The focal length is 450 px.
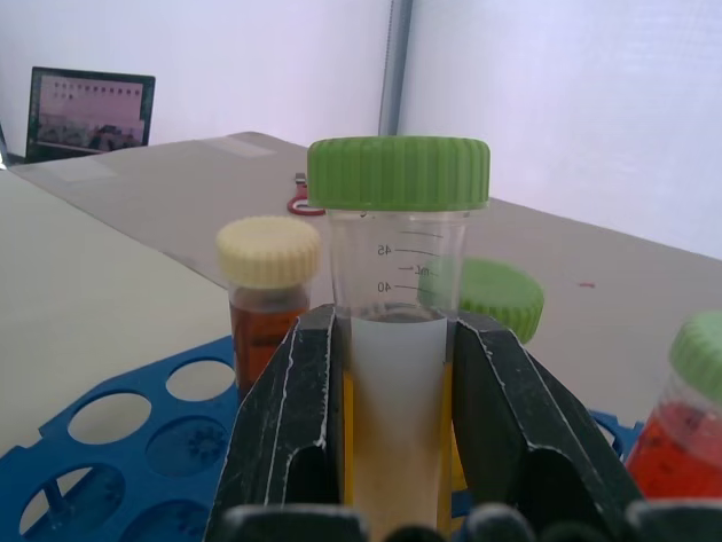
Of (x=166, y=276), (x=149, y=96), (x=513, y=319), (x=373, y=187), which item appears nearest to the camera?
(x=373, y=187)

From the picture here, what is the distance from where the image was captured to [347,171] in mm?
72

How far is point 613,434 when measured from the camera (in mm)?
184

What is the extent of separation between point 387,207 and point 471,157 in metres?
0.01

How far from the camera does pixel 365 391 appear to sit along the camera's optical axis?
84mm

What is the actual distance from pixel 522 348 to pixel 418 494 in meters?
0.04

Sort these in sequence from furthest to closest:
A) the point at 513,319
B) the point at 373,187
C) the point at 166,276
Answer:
the point at 166,276, the point at 513,319, the point at 373,187

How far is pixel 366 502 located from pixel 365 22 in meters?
0.99

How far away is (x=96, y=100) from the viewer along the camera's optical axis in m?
1.01

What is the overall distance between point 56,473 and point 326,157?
0.13 metres

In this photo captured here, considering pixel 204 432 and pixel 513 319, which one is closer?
pixel 513 319

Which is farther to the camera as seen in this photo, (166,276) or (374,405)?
(166,276)

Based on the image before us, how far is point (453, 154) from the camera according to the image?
0.227ft

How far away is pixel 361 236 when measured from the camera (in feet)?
0.25

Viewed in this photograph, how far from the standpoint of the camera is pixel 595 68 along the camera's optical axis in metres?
0.74

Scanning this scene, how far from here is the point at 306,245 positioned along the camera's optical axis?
14.8 cm

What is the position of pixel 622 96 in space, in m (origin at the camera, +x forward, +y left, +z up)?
(0.727, -0.423, 0.282)

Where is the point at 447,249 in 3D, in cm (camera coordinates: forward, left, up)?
(7.8, -1.5, 0.4)

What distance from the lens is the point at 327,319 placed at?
0.284 ft

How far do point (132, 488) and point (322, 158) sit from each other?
0.12 meters

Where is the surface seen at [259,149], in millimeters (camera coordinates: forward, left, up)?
(763, 172, 207)

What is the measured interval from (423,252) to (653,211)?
0.83 metres

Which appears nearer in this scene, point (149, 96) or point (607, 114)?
point (607, 114)
